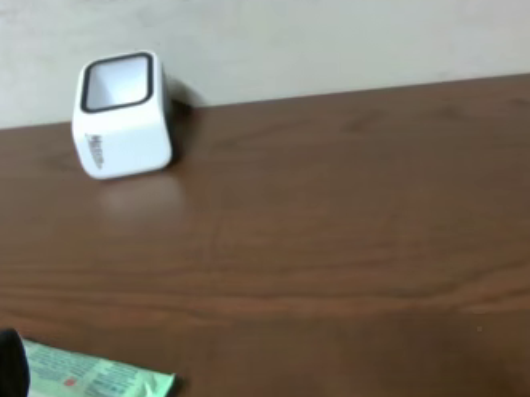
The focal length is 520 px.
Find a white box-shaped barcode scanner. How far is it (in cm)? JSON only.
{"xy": [119, 120], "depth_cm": 47.3}
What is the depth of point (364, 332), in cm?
30.0
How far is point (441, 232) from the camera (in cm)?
36.3
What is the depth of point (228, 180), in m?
0.47
